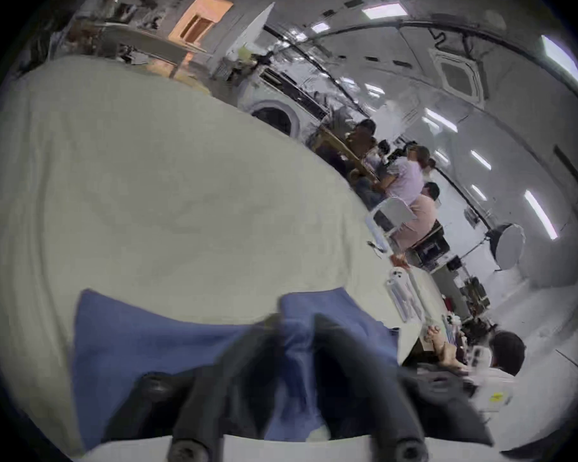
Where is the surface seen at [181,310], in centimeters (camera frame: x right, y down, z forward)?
(-10.1, 7.4, 14.1)

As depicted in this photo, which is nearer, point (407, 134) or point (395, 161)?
point (395, 161)

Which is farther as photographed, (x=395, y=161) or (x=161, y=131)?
(x=395, y=161)

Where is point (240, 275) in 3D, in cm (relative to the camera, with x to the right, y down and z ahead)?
(-5.9, 5.4, 21.4)

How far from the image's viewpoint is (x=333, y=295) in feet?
0.977

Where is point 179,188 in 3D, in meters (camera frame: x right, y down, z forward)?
(-0.158, -0.062, 0.229)

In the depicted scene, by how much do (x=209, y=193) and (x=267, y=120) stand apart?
1.143 meters

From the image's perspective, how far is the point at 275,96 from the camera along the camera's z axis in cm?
99.0

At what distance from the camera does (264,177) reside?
1.402ft

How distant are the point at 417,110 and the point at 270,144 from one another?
7424 millimetres

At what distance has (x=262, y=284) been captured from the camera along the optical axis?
22.5cm

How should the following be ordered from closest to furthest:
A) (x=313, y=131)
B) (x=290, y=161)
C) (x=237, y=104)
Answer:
(x=290, y=161)
(x=237, y=104)
(x=313, y=131)

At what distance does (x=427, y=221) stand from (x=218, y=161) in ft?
5.773

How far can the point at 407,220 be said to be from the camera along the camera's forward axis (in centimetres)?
130.3

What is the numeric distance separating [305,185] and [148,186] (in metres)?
0.471

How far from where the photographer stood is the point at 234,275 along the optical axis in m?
0.208

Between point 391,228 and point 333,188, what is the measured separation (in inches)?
38.38

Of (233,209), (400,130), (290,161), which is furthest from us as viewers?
(400,130)

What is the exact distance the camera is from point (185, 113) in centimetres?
38.7

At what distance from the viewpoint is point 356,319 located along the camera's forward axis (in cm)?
28.6

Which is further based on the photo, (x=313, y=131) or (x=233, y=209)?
(x=313, y=131)

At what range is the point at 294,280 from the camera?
0.269 m

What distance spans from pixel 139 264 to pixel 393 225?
5.409ft
